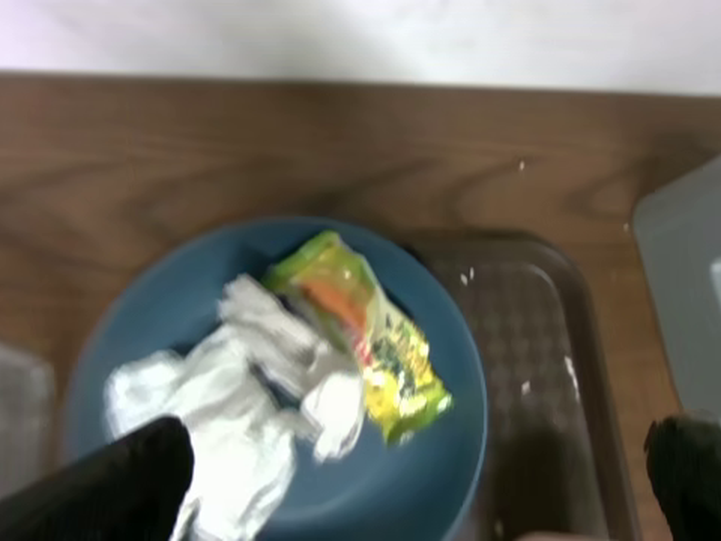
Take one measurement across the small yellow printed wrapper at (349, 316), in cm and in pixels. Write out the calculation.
Real size ≈ 12.0 cm
Opposite edges: (299, 251), (430, 421)
Apparent size = √((430 − 299)² + (421 − 251)²) = 215 px
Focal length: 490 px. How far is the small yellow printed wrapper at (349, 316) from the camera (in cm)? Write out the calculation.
Distance = focal length × real size ÷ apparent size = 490 × 12.0 ÷ 215 = 27.3 cm
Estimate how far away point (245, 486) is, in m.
0.24
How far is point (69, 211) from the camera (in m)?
0.29
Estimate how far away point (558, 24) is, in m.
0.34
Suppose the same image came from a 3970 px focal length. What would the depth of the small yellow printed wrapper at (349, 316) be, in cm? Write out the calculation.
Distance = focal length × real size ÷ apparent size = 3970 × 12.0 ÷ 215 = 221.6 cm
